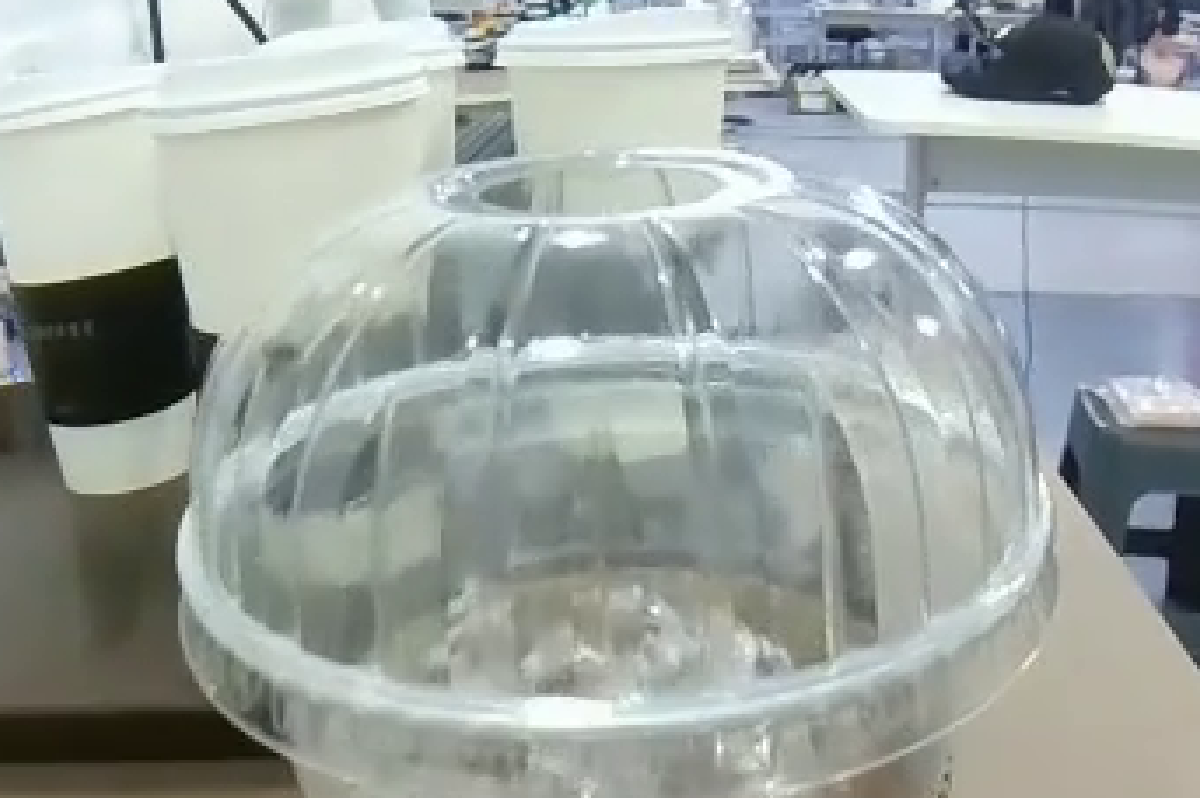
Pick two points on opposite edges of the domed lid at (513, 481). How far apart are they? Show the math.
True size ≈ 8.1 cm
Edge pixels: (194, 481), (1040, 481)
Size in the image = 1040 - 194 = 846 px
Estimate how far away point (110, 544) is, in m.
0.447
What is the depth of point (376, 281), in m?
0.115
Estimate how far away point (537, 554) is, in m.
0.102
